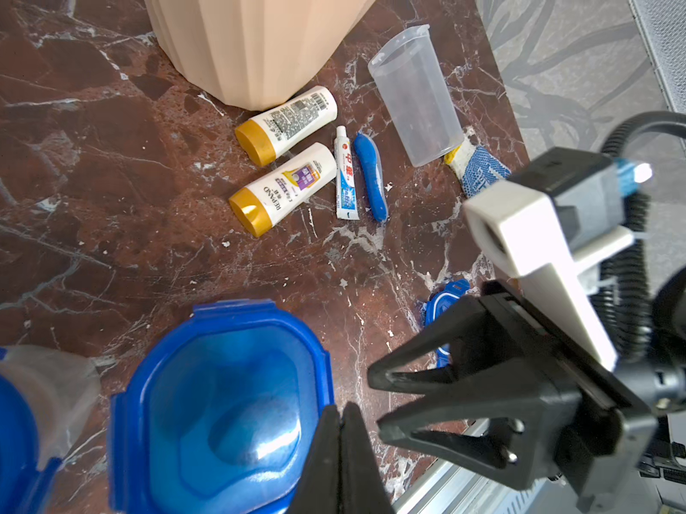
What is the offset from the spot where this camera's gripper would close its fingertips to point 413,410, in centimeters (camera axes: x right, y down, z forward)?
(3.5, 2.1, 4.7)

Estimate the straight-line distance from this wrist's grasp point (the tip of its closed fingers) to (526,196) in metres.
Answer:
0.101

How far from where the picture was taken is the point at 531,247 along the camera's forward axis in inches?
4.36

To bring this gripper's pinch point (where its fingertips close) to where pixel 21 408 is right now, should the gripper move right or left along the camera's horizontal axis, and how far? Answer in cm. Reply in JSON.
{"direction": "left", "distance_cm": 10.0}

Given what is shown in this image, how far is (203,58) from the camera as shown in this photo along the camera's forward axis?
233mm

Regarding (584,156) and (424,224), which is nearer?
(584,156)

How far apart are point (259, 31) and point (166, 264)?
0.180m

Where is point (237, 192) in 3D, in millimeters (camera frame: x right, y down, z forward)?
(-97, -55, 263)

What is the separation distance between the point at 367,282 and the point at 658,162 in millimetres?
588

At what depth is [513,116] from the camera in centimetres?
60.5

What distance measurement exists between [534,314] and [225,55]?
0.272 metres

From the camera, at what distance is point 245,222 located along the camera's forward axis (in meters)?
0.269

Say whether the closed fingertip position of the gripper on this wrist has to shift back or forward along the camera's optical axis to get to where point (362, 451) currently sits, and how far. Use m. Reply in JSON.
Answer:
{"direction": "back", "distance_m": 0.023}

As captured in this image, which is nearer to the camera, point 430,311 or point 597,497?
point 597,497

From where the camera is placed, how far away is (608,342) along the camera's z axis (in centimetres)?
13.1

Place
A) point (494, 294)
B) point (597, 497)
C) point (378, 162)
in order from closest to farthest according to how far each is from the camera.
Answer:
1. point (597, 497)
2. point (494, 294)
3. point (378, 162)

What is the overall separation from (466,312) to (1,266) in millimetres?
305

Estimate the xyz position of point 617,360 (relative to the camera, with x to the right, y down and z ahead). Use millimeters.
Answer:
(135, 48, 144)

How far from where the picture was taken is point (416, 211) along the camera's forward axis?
403 millimetres

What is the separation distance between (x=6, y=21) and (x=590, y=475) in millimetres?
450

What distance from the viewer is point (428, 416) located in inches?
5.49

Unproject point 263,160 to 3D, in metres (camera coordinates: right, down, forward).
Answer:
(-0.078, -0.089, 0.283)

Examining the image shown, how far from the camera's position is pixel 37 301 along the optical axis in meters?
0.196

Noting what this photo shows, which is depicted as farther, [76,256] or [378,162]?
[378,162]

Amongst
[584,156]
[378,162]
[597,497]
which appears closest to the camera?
[584,156]

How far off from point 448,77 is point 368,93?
8.03 inches

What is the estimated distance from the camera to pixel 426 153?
1.255 ft
